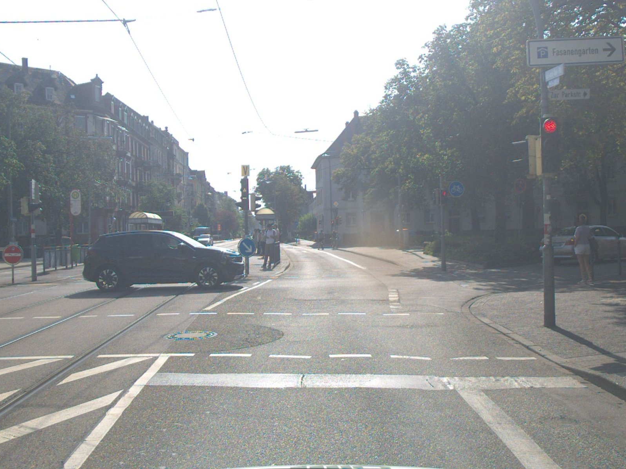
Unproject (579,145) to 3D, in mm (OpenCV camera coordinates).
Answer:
(13738, -4386, 32656)

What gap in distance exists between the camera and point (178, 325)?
10.2 metres

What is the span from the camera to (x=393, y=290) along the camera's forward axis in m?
16.1

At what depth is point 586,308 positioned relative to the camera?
1103 centimetres

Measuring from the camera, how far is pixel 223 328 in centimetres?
979

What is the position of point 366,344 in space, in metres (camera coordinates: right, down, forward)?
(0.70, 1.40, 8.42)

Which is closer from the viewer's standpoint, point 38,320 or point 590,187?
point 38,320

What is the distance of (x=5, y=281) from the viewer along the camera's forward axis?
22655mm

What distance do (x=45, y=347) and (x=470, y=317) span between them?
6.86 metres

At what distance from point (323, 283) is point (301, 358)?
1088 cm

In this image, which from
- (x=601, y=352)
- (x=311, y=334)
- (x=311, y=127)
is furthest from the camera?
(x=311, y=127)

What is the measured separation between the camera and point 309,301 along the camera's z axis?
13.7 metres

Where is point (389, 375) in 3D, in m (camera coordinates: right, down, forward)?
(0.81, 1.42, 6.69)

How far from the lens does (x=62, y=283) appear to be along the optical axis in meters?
21.0

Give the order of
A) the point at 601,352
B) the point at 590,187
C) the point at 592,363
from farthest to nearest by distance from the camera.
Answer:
the point at 590,187, the point at 601,352, the point at 592,363

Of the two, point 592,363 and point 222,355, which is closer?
point 592,363

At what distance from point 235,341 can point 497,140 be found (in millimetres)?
22969

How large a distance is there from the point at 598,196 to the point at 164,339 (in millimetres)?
56188

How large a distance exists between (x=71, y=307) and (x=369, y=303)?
636 cm

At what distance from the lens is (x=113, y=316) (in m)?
11.8

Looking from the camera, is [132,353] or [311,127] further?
[311,127]

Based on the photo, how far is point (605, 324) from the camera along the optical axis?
941cm

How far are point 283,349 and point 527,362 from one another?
2.95 meters
